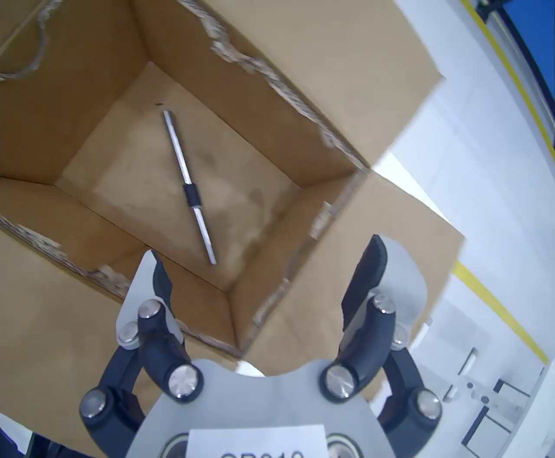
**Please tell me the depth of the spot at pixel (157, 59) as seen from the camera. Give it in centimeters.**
Approximately 25.8 centimeters.

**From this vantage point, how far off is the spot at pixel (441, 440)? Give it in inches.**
Estimated at 60.2 inches.

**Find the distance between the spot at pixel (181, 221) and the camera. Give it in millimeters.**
I'd say 314 millimeters.

